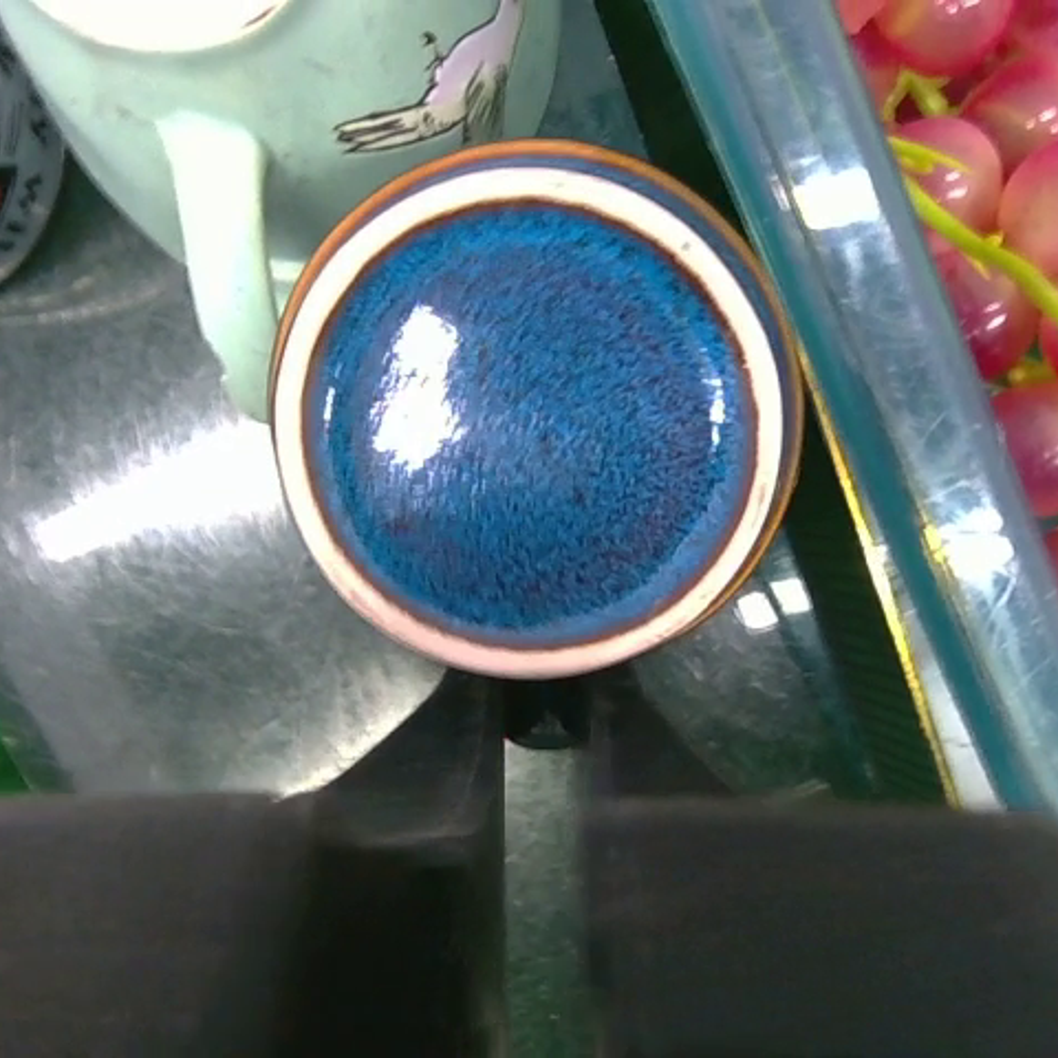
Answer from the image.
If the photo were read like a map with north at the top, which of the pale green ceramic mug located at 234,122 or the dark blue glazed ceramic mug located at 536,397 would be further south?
the dark blue glazed ceramic mug

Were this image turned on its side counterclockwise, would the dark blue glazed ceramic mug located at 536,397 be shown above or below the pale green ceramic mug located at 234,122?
above

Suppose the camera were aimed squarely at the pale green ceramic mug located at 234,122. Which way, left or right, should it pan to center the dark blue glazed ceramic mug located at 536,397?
right

